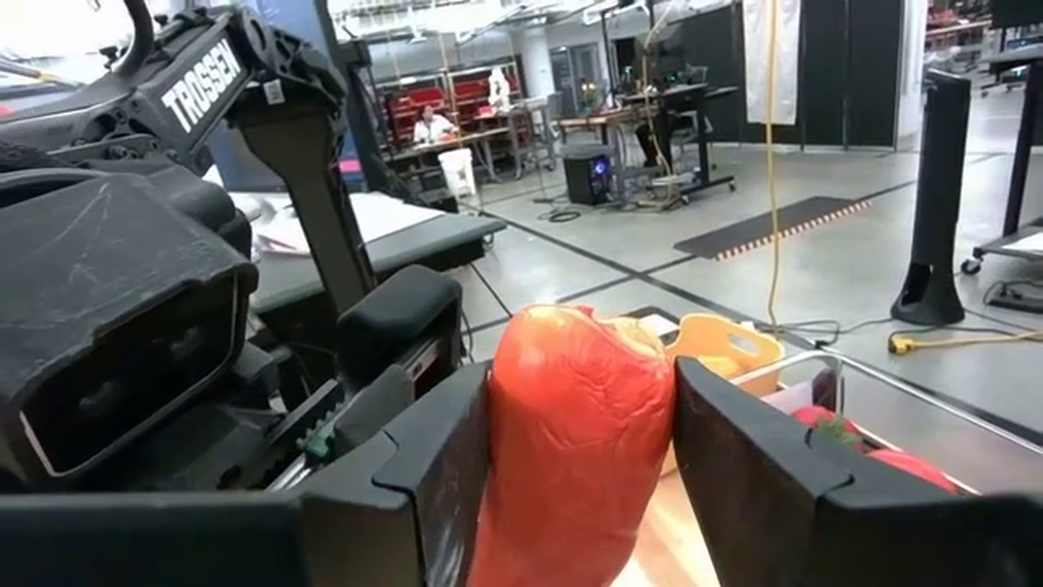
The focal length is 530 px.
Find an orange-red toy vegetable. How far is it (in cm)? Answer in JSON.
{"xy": [580, 380], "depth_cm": 9.1}
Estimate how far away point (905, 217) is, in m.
3.643
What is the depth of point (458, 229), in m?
1.016
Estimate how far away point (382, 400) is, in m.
0.150
